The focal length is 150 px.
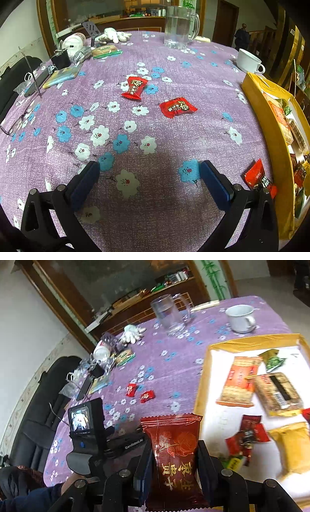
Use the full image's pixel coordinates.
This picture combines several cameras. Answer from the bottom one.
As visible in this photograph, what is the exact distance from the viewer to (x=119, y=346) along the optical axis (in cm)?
70.1

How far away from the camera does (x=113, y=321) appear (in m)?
1.363

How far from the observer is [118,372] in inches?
22.13

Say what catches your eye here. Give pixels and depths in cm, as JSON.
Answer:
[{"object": "gold-rimmed tray", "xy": [201, 386], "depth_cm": 27.2}, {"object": "dark red snack packet", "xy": [174, 452], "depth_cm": 9.9}]

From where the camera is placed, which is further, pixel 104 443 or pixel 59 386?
pixel 59 386

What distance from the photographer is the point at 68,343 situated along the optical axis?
175.7cm

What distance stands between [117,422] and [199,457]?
1.085ft

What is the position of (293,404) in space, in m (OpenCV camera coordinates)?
(0.201, 0.020, 0.153)

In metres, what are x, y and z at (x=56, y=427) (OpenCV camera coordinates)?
(-0.940, 0.345, 1.177)

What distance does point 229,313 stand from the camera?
14.72 inches

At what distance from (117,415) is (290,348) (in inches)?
18.55

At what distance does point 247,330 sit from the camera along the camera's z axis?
351mm

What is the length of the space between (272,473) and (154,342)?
557mm

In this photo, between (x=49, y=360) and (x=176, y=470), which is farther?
(x=49, y=360)

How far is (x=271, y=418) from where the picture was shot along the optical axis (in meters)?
0.186

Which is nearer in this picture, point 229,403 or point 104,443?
point 104,443

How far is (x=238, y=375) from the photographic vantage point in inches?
10.16

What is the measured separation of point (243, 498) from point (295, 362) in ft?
1.045
